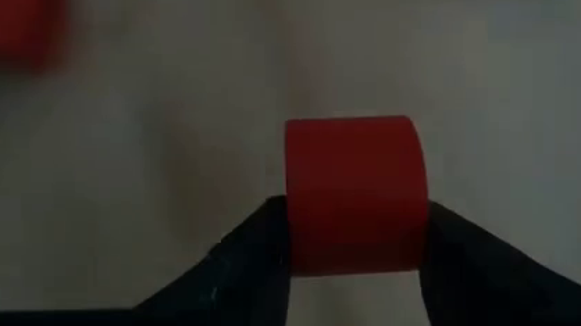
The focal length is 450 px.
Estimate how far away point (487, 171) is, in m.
0.185
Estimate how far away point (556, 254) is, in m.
0.192
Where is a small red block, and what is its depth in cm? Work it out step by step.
Location: (355, 158)
Opposite edges: (354, 119), (359, 272)
Apparent span = √((359 − 354)² + (272 − 119)²) = 153 px
Actual span ≈ 3.5 cm
Depth = focal length × actual span / apparent span = 450 × 3.5 / 153 = 10.3 cm
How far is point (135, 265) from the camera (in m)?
0.151
